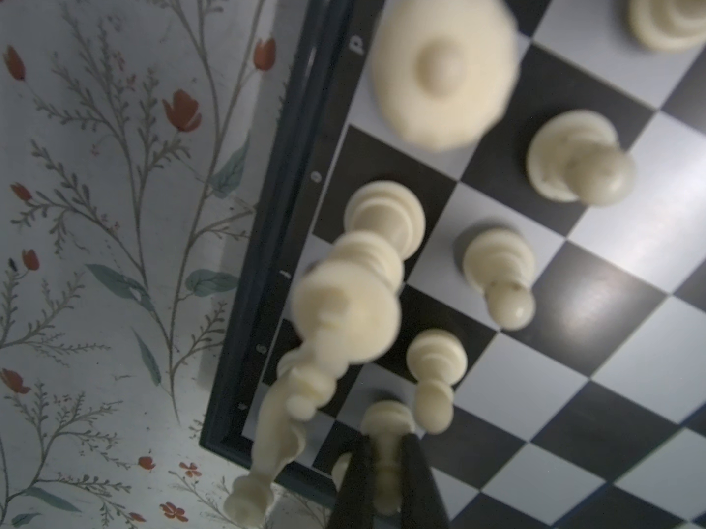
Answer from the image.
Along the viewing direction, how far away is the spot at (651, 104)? Approximately 5.7 cm
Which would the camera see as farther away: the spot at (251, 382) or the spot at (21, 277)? The spot at (21, 277)
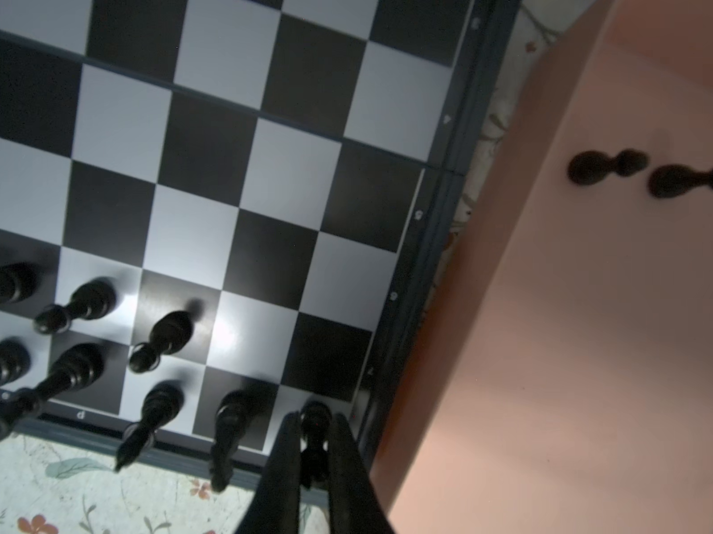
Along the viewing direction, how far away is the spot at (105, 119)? Approximately 8.3 cm
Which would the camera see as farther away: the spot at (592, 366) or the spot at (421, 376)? The spot at (592, 366)
